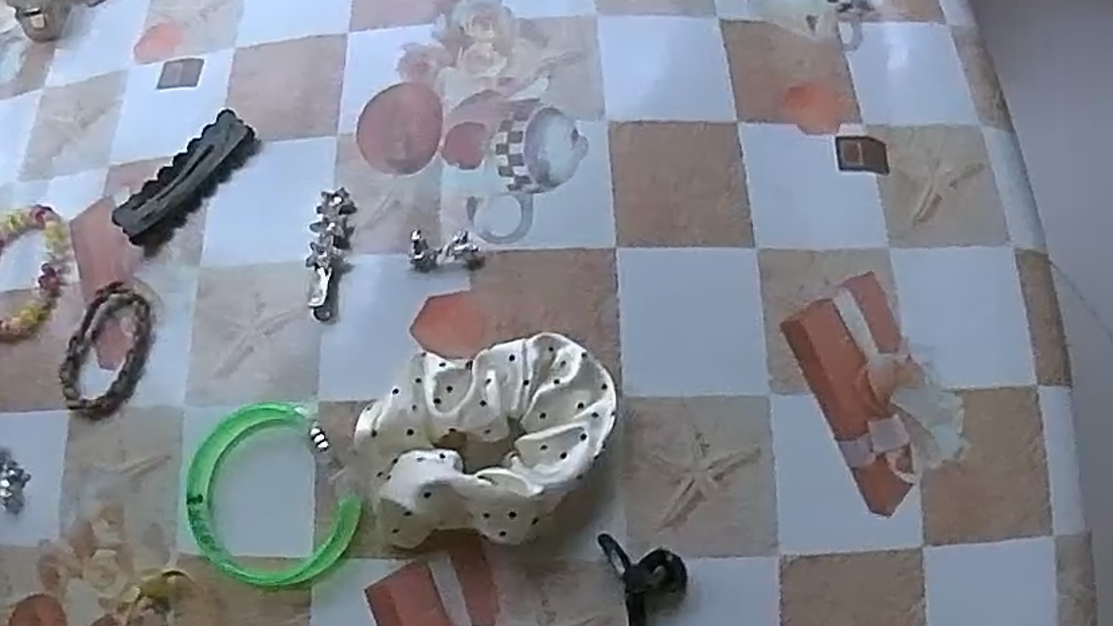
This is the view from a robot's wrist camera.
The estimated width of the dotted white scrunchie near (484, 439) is 9.7 centimeters.
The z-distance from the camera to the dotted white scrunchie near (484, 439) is 31.9 centimeters.
